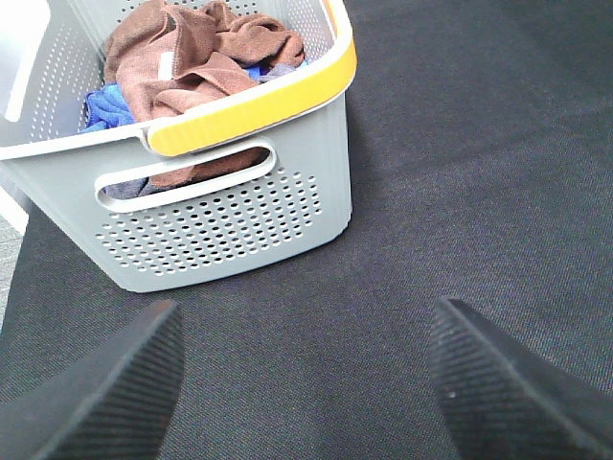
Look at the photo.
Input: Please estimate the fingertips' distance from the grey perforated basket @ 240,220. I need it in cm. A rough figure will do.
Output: 25 cm
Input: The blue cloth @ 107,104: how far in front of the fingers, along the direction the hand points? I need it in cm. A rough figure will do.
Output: 39 cm
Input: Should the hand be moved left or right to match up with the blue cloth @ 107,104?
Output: left
